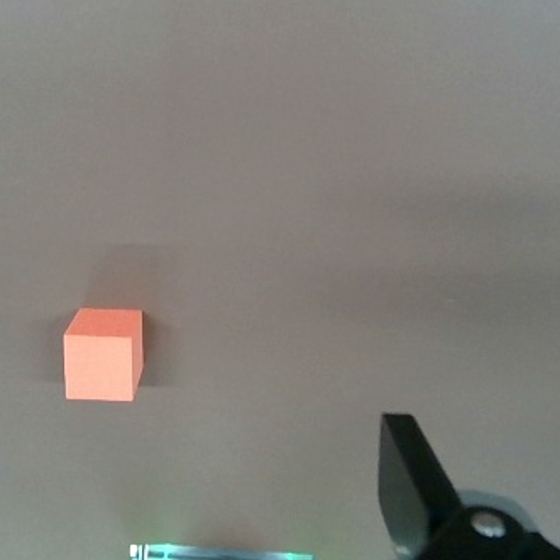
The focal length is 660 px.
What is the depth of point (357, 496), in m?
0.677
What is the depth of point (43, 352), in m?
0.639
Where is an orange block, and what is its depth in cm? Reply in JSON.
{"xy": [102, 340], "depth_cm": 57.5}
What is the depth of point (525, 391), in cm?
64.5
